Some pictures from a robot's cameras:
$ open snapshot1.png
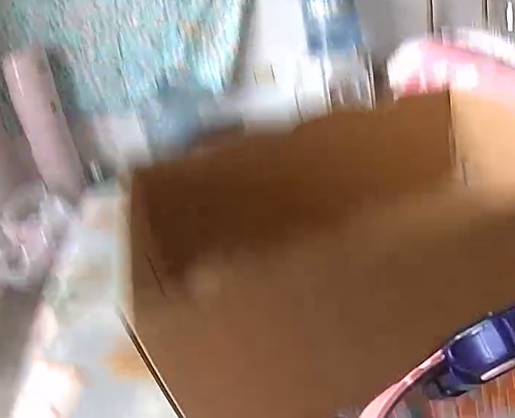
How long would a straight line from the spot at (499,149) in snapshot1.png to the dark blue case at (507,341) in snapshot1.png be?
28.2 centimeters
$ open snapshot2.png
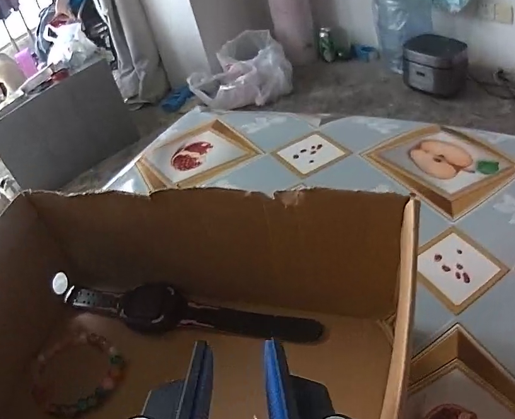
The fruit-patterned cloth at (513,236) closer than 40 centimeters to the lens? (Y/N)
Y
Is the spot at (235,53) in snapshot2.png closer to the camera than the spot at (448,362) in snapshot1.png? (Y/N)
N
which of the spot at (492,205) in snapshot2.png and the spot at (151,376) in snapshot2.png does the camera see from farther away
the spot at (492,205) in snapshot2.png
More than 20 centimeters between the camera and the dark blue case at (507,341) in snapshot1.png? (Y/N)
N
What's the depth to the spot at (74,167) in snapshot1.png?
195.3 centimeters
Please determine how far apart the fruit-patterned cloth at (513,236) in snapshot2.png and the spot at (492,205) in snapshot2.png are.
4.1 centimeters
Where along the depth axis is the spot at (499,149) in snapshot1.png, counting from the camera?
33.1 centimeters
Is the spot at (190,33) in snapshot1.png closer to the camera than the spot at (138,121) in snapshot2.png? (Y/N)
N
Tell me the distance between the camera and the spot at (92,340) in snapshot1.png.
33.7 centimeters
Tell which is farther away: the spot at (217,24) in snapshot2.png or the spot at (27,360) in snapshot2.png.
the spot at (217,24) in snapshot2.png
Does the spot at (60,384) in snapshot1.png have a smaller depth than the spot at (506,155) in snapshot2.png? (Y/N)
Y
